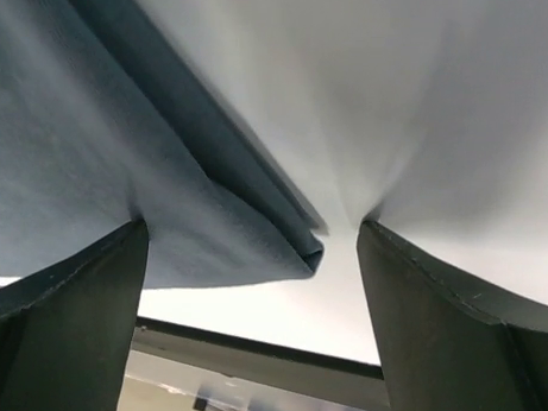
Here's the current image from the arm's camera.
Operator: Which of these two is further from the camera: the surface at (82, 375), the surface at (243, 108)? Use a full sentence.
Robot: Between the surface at (82, 375) and the surface at (243, 108), the one lying at greater depth is the surface at (243, 108).
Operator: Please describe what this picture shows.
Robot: The picture shows a corner of dark grey-blue fabric lying on a white surface, with two dark gripper fingers visible at the lower left and lower right.
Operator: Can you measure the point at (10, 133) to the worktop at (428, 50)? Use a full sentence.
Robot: A straight line from the point at (10, 133) to the worktop at (428, 50) would be 124 mm long.
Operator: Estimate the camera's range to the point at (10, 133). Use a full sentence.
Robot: From the viewpoint of this photo, the point at (10, 133) is 141 mm away.
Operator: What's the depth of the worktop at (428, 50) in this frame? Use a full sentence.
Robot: Measured from the camera, the worktop at (428, 50) is 87 mm away.
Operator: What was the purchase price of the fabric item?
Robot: The price of the fabric cannot be determined from the photo.
